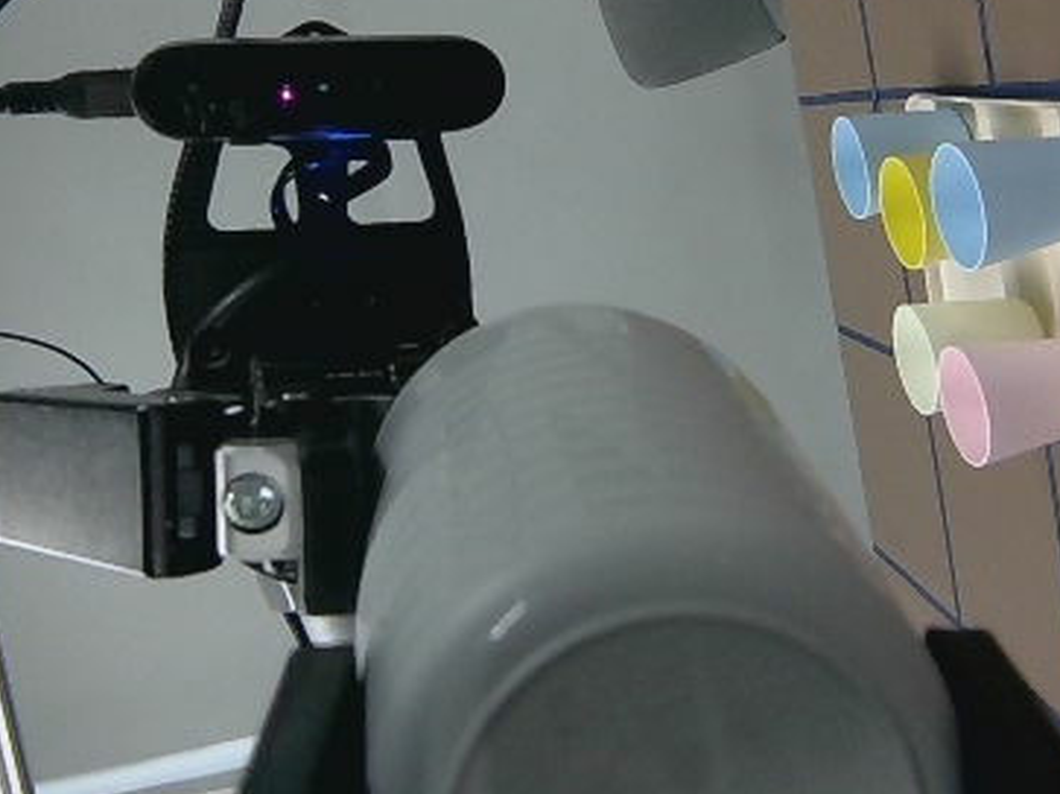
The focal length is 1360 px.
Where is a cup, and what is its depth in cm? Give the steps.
Location: (1017, 395)
Edges: (1020, 343), (1029, 450)
Apparent size = √((1029 − 1020)² + (450 − 343)²) = 107 px
Physical size ≈ 6.5 cm
Depth = focal length × physical size ÷ apparent size = 1360 × 6.5 ÷ 107 = 82.6 cm
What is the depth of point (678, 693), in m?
0.12
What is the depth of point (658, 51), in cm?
211.0
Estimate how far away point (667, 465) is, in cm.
13.4
